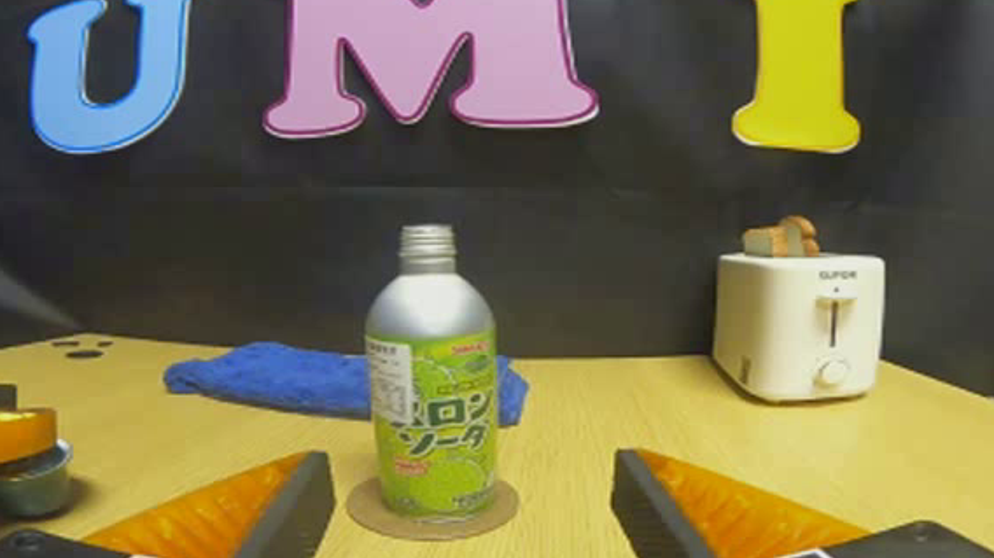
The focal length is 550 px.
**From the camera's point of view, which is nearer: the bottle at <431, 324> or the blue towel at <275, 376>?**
bottle

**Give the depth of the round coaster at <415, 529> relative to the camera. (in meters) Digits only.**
0.266

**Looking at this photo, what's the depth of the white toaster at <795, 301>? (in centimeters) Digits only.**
39.3

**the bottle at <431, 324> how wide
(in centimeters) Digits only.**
6.2

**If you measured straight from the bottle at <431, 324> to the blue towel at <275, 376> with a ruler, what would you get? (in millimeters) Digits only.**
308

